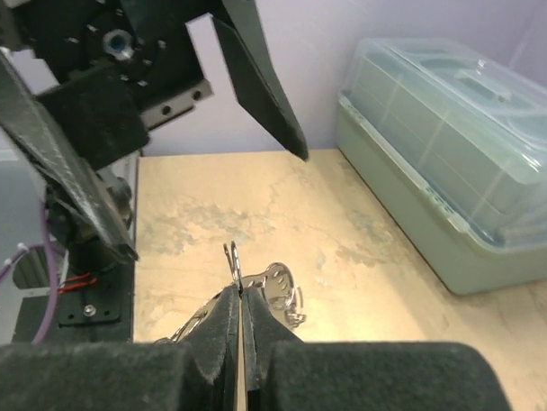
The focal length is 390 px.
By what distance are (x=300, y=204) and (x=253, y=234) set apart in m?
0.112

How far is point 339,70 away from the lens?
0.735 meters

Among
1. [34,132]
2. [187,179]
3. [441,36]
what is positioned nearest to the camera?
[34,132]

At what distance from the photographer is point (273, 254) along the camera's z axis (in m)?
0.563

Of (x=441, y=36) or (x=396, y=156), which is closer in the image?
(x=396, y=156)

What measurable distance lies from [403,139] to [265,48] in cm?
45.6

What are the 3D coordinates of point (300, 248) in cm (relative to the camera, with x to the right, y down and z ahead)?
(3.9, 6.3, 57.8)

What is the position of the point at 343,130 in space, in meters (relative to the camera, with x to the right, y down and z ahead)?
(0.130, -0.142, 0.754)

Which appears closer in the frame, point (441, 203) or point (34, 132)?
point (34, 132)

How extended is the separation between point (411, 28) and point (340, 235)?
1.328ft

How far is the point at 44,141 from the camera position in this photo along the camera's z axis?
15.1 cm

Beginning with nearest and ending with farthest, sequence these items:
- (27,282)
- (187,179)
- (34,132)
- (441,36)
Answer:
(34,132) < (27,282) < (187,179) < (441,36)

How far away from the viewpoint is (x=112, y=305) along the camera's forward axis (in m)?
0.454

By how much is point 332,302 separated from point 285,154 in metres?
0.346

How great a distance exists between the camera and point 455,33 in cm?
74.8

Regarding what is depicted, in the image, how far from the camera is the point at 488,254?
1.520 ft

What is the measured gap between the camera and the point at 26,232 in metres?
0.528

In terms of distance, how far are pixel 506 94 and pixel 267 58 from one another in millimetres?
495

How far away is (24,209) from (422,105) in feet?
1.953

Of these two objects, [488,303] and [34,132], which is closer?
[34,132]

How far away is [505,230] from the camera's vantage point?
1.497ft

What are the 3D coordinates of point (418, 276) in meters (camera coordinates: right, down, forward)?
(0.204, 0.100, 0.563)

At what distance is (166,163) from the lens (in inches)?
27.86
